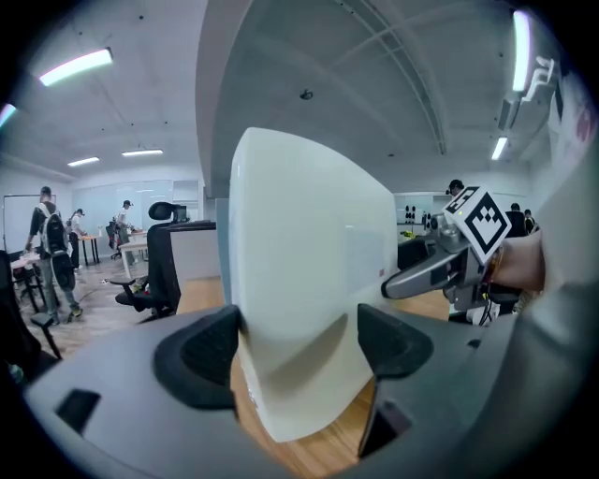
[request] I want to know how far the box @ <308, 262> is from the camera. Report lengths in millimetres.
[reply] 85 mm
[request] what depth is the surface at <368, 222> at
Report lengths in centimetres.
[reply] 12 cm
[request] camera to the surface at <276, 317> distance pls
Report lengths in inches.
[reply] 3 in
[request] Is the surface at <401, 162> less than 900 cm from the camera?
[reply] Yes
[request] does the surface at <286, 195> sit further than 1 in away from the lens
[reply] Yes
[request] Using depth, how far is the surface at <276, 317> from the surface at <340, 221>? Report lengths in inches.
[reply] 3 in
